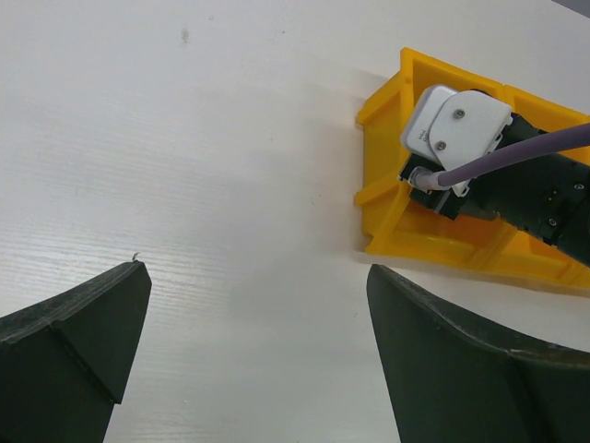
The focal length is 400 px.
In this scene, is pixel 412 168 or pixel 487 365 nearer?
pixel 487 365

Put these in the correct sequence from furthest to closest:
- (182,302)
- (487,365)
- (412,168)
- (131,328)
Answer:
(182,302) → (412,168) → (131,328) → (487,365)

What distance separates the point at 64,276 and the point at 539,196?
325 millimetres

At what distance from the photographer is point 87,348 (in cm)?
9.7

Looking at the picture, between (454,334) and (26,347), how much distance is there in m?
0.08

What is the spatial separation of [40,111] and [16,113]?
0.02 meters

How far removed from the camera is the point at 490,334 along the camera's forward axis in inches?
3.28

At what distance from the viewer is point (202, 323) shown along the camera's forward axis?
305mm

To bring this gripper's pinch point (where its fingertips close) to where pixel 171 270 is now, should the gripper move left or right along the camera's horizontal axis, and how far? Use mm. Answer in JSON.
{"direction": "left", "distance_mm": 82}

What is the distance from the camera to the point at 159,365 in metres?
0.28

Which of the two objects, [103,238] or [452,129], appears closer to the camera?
[452,129]

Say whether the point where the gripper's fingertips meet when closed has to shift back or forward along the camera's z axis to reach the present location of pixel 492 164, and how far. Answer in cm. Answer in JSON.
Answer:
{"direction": "forward", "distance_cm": 5.6}

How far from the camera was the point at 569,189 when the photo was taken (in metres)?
0.25

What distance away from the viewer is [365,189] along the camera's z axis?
372 mm

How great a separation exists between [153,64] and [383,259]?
276mm

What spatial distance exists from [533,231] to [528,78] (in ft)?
1.23

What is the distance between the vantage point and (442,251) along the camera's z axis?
1.203 feet

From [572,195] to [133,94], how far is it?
0.33 metres

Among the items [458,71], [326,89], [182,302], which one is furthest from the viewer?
[326,89]

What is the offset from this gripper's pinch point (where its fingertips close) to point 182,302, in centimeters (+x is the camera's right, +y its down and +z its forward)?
(-7.3, 4.4, 15.4)

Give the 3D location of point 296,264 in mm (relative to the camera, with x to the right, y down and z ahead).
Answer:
(0, 37, 349)

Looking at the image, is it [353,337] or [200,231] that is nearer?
[200,231]

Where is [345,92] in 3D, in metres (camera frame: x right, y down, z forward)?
(0.051, -0.134, 0.422)

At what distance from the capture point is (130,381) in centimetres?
27.4

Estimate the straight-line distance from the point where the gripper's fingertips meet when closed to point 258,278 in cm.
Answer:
18.6

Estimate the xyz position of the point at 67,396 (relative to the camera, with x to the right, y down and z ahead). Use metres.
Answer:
(-0.053, 0.040, 0.088)

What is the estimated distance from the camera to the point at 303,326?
1.106ft
